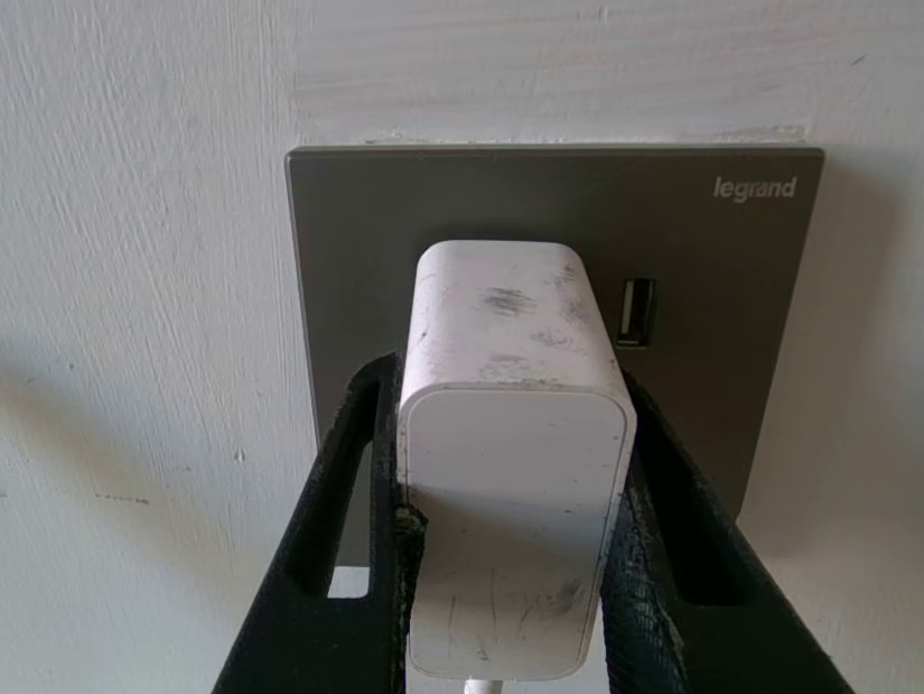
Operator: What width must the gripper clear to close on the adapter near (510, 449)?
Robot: About 0.028 meters.
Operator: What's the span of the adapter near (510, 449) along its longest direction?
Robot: About 0.066 meters.
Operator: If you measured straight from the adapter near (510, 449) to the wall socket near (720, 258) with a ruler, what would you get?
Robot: About 0.053 meters.
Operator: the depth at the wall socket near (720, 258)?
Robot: About 0.114 meters.
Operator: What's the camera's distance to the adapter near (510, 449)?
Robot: About 0.087 meters.
